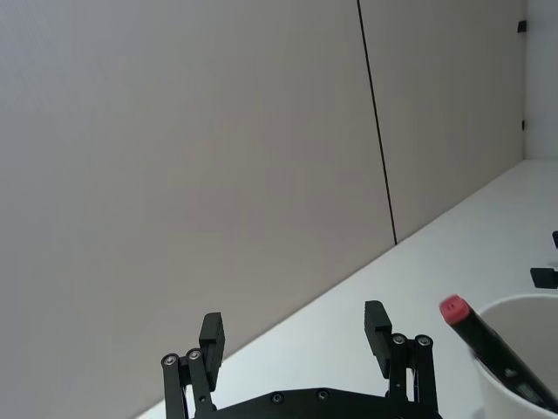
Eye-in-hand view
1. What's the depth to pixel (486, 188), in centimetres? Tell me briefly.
Pixel (486, 188) is at a depth of 63.5 centimetres.
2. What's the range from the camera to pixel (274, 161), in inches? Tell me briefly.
From the viewpoint of this photo, pixel (274, 161) is 15.4 inches away.
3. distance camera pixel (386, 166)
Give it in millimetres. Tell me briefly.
The z-distance from the camera to pixel (386, 166) is 493 millimetres.
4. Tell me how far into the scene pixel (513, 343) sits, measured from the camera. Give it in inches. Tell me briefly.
The range from the camera to pixel (513, 343) is 8.6 inches.
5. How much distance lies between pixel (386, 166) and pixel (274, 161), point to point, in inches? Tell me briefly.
The vector from pixel (386, 166) to pixel (274, 161) has a length of 7.5 inches.
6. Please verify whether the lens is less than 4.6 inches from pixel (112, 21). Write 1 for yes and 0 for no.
0
